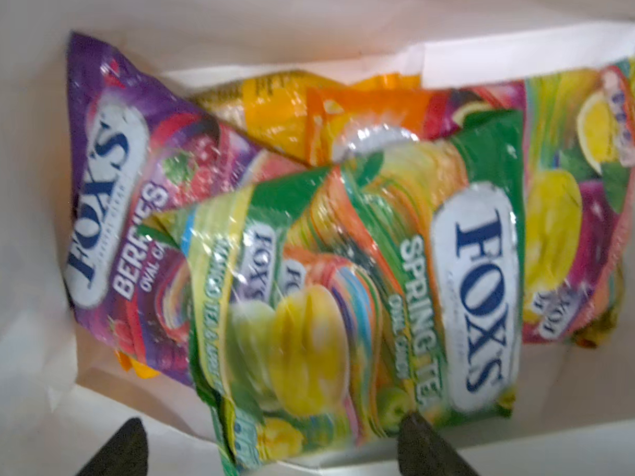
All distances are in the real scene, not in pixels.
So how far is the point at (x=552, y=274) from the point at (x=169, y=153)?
16.9 cm
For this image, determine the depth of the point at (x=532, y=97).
15.1 cm
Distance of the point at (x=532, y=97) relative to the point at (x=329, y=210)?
9.2 cm
